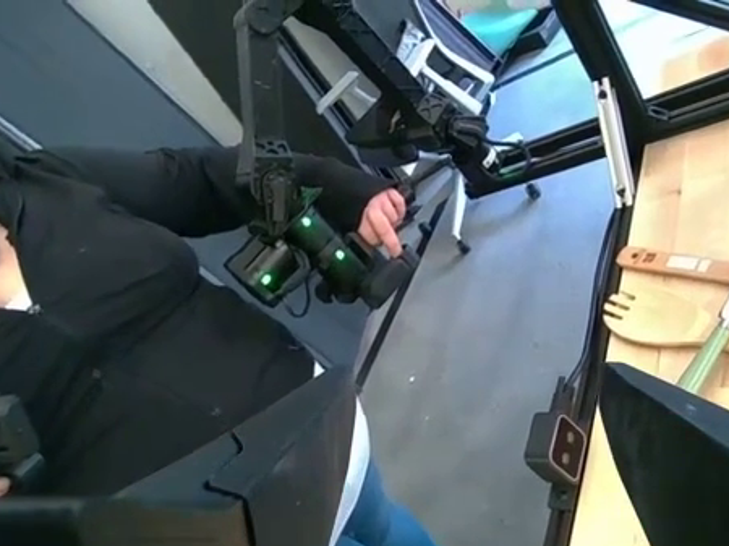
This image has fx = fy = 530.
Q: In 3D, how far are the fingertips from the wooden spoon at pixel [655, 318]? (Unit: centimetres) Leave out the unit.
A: 42.9
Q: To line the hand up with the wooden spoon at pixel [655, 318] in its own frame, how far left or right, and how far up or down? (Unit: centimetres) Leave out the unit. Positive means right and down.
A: [19.6, 14.0]
